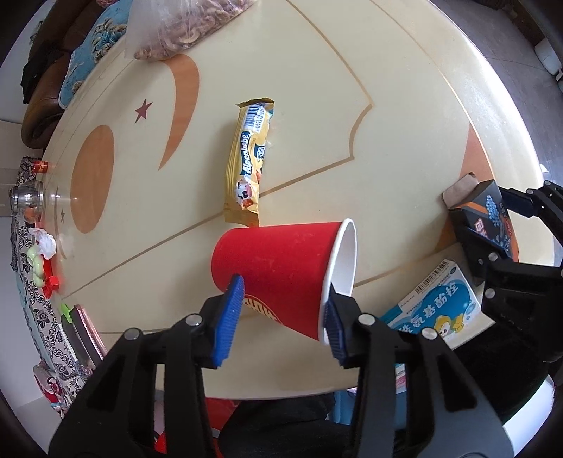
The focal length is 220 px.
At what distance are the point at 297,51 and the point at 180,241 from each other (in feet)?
0.773

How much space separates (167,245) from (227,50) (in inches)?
9.50

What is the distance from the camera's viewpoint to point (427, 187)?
0.152 m

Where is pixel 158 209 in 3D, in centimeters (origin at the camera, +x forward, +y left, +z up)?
(21.7, 14.0, 1.9)

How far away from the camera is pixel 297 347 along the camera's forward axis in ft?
0.607

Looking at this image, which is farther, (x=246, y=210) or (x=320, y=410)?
(x=320, y=410)

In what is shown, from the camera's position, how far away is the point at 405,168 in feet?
0.512

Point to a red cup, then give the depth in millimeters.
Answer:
[277,271], 113 millimeters

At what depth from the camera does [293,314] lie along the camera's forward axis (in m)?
0.110

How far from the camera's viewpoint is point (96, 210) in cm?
25.5

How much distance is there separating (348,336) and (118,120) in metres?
0.391

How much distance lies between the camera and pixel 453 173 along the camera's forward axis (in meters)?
0.144

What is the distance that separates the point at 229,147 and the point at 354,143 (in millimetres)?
115

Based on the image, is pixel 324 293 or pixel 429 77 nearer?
pixel 324 293

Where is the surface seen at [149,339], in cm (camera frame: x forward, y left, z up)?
(6.4, 5.1, -4.4)

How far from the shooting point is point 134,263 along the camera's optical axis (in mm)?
232

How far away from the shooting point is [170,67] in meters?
0.213

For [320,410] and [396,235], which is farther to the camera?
[320,410]
